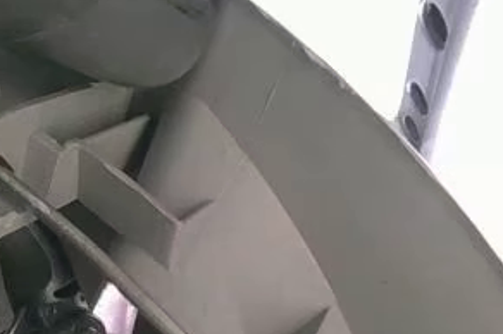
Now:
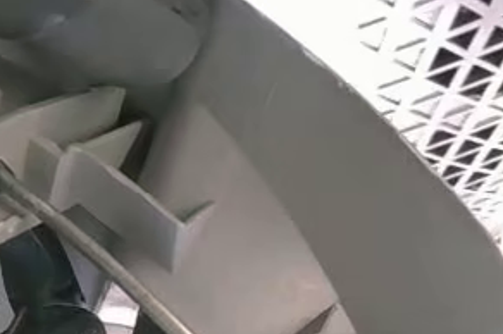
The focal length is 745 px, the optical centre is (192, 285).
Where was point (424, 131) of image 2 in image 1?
out of view
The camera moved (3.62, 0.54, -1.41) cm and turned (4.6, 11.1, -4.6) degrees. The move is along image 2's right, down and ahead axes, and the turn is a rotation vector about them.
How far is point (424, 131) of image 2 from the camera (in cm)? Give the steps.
Same point in image 1: out of view, so can't triangulate
Estimated depth: about 16.9 cm
